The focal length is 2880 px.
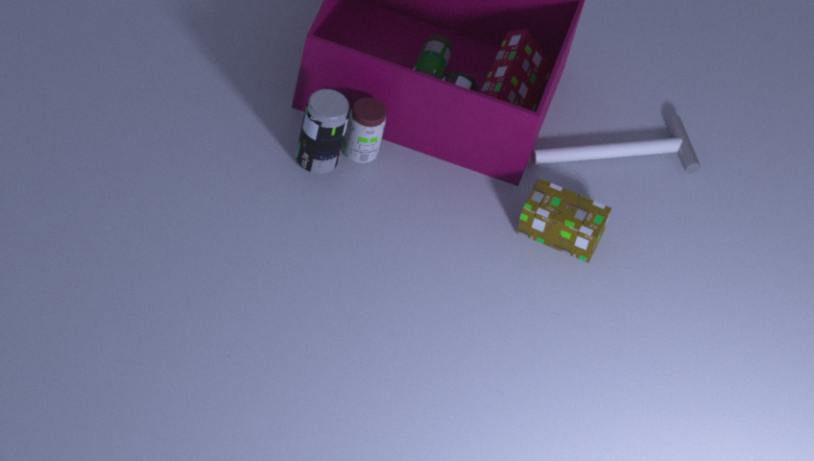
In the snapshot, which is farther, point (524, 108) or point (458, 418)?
point (524, 108)

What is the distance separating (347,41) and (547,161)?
16.18 inches

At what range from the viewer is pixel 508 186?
15.604 ft

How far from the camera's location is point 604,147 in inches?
189.67

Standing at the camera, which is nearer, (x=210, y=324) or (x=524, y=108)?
(x=210, y=324)

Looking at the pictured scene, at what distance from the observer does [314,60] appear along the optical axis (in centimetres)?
469.4

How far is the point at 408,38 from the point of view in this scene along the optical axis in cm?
493.8

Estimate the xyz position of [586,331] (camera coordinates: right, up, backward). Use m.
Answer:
(0.285, -0.161, -4.580)

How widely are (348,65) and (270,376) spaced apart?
0.571m

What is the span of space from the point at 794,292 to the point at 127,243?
3.588 feet

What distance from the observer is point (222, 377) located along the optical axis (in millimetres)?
4393

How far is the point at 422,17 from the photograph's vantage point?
496.4 centimetres

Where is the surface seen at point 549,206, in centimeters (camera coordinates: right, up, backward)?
(23.1, 4.0, -465.6)

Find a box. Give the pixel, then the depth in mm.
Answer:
(563,220), 4640 mm

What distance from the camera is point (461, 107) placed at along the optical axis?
4.671m

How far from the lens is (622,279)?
4667 mm

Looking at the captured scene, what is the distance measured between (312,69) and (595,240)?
0.543 meters

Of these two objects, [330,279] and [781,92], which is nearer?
[330,279]
